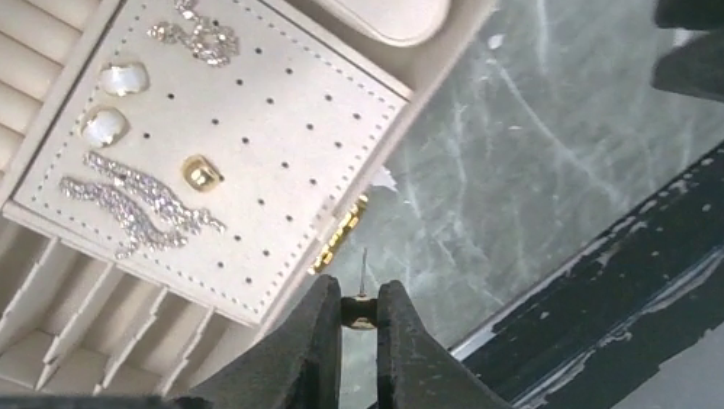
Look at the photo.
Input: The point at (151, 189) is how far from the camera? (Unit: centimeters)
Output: Roughly 22.0 cm.
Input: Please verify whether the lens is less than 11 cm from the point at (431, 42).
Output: No
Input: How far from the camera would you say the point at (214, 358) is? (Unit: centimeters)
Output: Approximately 25.3 cm.
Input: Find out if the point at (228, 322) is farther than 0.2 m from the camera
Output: Yes
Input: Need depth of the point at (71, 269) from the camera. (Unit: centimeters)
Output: Somewhere near 23.7 cm.
